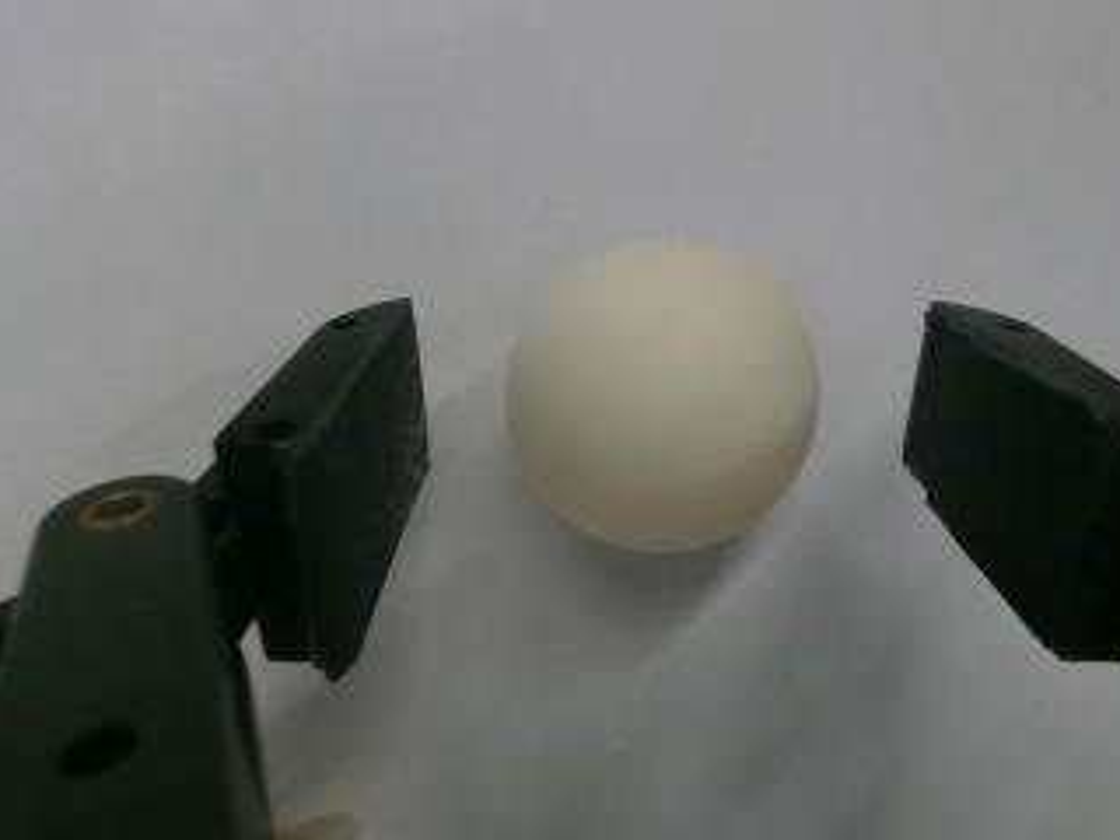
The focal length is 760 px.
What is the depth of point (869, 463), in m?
0.122
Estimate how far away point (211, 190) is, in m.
0.123
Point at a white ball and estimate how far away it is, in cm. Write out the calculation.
Location: (663, 383)
Edge pixels: (663, 239), (663, 551)
Size in the image = 551 - 239 = 312 px
Physical size ≈ 3.7 cm
Distance = focal length × physical size / size in the image = 760 × 3.7 / 312 = 9.0 cm
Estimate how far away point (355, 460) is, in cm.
7.6
